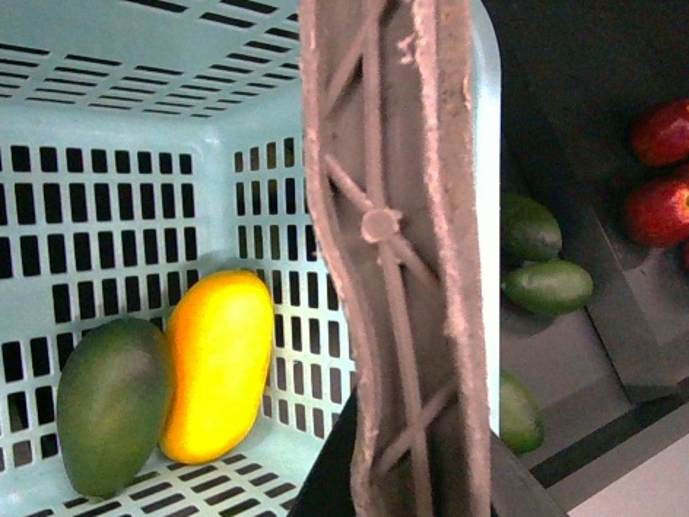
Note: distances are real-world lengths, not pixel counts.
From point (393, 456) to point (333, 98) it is 4.3 centimeters.
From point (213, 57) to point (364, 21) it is 19.9 centimeters.
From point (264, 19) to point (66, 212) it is 16.8 centimeters.
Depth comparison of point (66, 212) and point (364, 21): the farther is point (66, 212).
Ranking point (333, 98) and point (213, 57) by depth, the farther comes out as point (213, 57).
